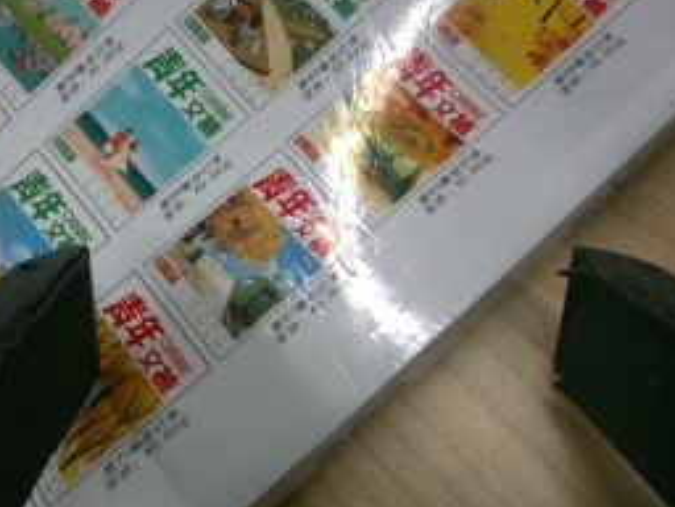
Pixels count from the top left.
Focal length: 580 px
Checking: how far is the glossy cover at <156, 146> from my camera right now? Answer in centimetres.
Approximately 12.0 cm.
Distance, pixel <623, 260> to the glossy cover at <156, 146>? Answer in centimetres.
Approximately 9.0 cm.
i need the depth for pixel <623, 260>
Answer in centimetres.
Approximately 8.4 cm.
Compute the depth of pixel <270, 112> in camera coordinates. Answer in centimetres.
Approximately 12.0 cm.
